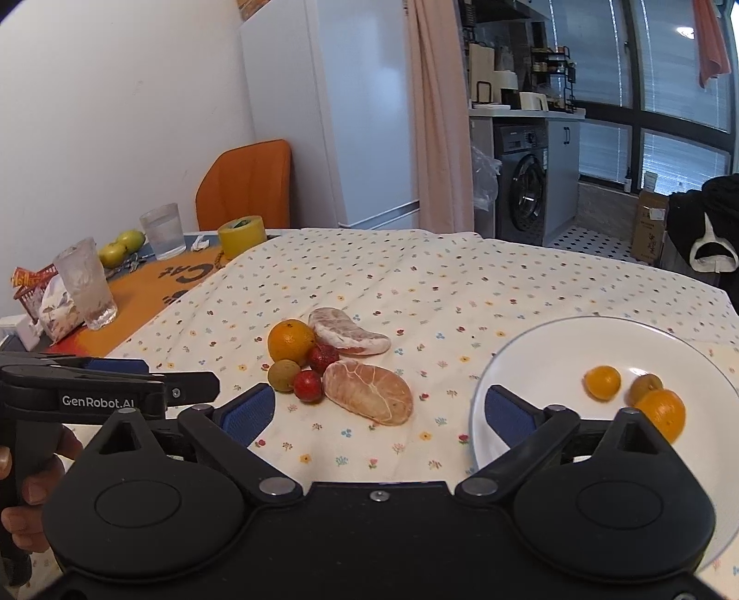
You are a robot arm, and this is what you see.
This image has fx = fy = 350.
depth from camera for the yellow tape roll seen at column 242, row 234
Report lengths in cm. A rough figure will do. approx. 50 centimetres
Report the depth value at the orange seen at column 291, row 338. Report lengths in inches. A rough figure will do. approx. 11 inches
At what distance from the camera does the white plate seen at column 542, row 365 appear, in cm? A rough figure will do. approx. 22 centimetres
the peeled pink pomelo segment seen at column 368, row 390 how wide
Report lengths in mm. approx. 36 millimetres
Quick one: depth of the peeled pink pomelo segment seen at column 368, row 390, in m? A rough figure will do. approx. 0.23 metres
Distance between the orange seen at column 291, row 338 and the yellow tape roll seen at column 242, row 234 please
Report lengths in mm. approx. 307 millimetres
